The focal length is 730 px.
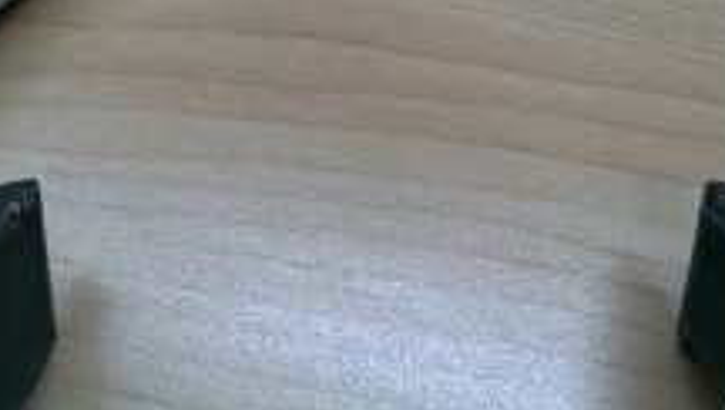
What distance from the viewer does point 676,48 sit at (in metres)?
0.130

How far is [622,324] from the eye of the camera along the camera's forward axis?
0.356 feet

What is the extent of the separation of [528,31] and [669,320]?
5.3 cm

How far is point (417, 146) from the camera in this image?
0.118m

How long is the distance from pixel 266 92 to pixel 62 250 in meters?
0.041

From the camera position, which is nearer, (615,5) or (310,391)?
(310,391)

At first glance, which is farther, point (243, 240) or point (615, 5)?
point (615, 5)

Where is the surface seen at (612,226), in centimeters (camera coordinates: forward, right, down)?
(11.5, 3.8, 0.3)

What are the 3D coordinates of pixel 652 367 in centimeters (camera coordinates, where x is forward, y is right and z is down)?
(10.6, 4.0, 2.3)

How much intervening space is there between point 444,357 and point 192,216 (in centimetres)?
4.2

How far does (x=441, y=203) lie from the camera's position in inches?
4.49

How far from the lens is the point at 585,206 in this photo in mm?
116

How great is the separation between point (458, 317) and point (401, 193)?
0.021 metres

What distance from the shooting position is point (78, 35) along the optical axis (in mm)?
122

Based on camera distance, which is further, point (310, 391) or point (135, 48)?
point (135, 48)

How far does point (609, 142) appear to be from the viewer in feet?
0.397

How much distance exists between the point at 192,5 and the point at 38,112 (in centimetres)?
3.3

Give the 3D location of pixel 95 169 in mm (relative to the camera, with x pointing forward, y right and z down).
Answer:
(112, -42, -6)

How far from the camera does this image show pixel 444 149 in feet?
0.387

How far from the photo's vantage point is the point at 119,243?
10.7cm
